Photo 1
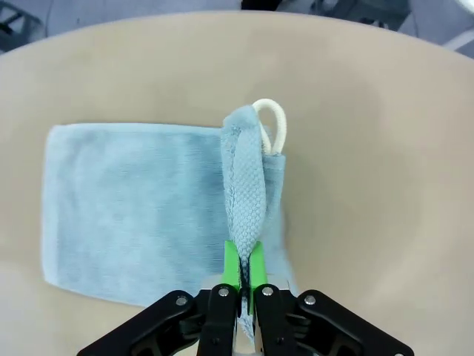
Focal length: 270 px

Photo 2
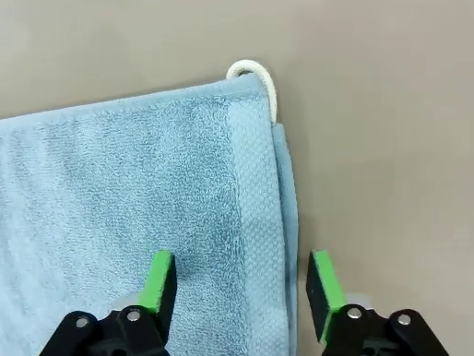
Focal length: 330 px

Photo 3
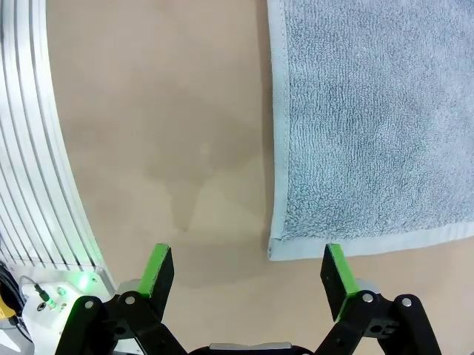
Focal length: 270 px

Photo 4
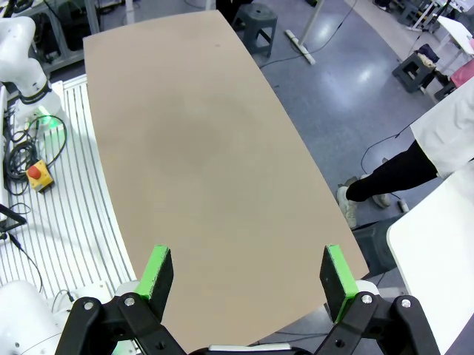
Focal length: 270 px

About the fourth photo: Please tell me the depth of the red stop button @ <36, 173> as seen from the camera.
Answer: About 0.676 meters from the camera.
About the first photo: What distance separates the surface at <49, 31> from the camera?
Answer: 1.106 meters or so.
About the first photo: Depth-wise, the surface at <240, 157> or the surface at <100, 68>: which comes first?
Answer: The surface at <240, 157> is nearer the lens.
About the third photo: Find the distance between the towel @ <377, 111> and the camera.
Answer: The depth is 0.127 meters.
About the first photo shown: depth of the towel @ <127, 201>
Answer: It's roughly 0.241 meters from the lens.
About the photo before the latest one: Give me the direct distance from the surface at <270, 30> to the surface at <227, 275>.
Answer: About 0.149 meters.
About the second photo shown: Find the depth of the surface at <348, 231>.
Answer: Somewhere near 0.152 meters.
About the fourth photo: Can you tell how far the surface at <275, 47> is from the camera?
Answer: Estimated at 2.311 meters.
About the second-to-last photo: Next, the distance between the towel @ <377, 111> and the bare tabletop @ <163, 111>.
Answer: Approximately 0.112 meters.
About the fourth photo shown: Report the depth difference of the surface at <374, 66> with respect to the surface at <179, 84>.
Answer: Around 1.734 meters deeper.
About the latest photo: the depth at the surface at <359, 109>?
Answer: It's about 2.210 meters away.
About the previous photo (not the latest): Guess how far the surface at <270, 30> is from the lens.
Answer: 0.112 meters, roughly.
